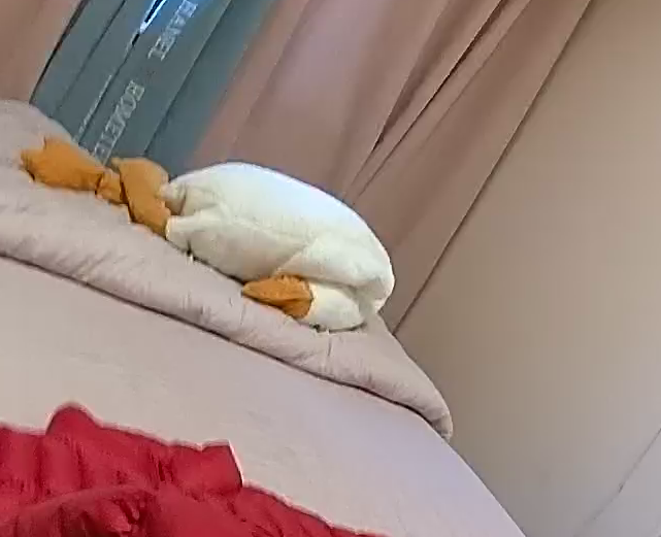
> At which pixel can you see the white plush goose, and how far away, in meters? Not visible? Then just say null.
277,233, 1.135 meters
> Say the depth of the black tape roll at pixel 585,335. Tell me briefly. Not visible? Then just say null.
null
